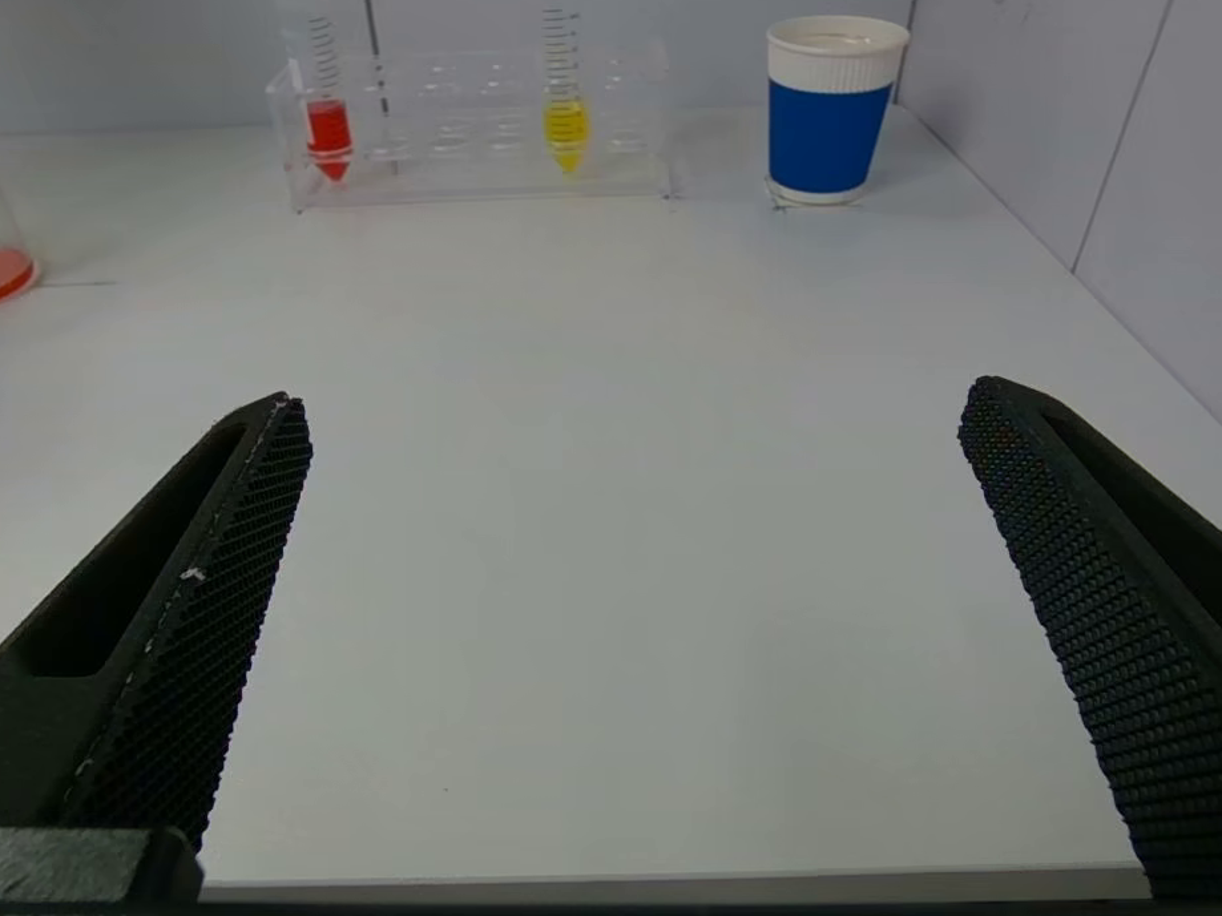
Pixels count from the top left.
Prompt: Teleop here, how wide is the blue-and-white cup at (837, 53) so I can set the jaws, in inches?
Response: Around 2.5 in across.

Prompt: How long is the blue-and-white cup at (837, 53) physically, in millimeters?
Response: 111 mm end to end.

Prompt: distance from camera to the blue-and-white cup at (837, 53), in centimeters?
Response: Roughly 45.5 cm from the viewpoint.

